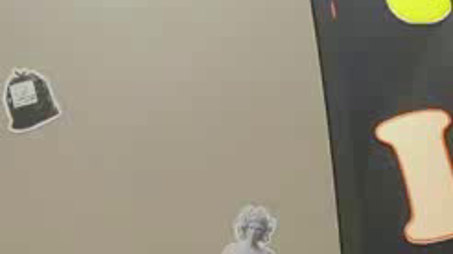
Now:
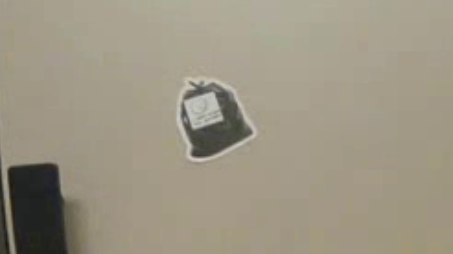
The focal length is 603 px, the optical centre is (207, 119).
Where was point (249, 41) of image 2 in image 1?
[67, 45]
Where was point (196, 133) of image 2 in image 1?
[16, 110]
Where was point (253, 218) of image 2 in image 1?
[55, 179]
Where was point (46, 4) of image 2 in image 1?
out of view
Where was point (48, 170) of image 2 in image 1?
out of view
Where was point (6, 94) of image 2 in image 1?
out of view
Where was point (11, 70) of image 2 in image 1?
out of view
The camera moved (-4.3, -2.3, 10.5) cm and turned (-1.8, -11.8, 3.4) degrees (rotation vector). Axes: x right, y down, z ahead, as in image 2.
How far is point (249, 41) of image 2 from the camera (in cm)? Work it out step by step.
Same point in image 1: (67, 45)
Lens distortion: too large to triangulate
Depth ≈ 34.0 cm
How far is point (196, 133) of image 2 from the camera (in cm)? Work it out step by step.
Same point in image 1: (16, 110)
Lens distortion: too large to triangulate
Depth ≈ 33.8 cm
